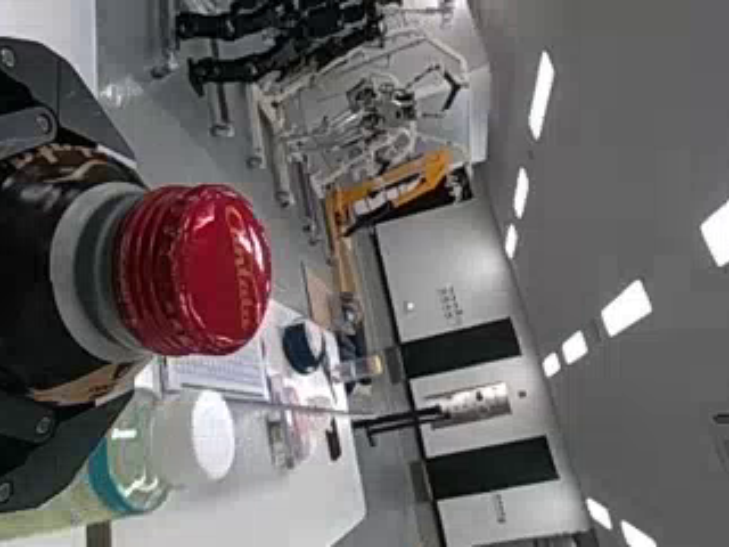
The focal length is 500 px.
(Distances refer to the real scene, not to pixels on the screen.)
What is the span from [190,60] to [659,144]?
2.958 metres

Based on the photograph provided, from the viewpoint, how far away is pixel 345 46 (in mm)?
2882

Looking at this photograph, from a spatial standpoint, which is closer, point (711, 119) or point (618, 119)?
point (711, 119)

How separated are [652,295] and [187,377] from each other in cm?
386.1

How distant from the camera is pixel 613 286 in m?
4.432

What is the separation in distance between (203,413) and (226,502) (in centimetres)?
64.3

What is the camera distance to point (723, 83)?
2606 mm

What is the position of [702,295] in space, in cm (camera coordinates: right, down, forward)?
(208.0, 13.4, 312.4)

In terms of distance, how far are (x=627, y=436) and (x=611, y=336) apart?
3.258 ft

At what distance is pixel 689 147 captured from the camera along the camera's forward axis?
298.5 cm

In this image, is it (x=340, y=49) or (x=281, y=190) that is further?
(x=281, y=190)

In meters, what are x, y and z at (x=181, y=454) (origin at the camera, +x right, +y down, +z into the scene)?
(-0.076, 0.075, 0.202)

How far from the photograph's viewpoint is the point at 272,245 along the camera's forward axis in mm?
3485

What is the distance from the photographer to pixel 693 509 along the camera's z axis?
12.434 ft

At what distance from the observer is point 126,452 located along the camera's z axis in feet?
0.656

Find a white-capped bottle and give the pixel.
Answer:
(194, 438)

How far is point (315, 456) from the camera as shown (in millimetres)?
1226
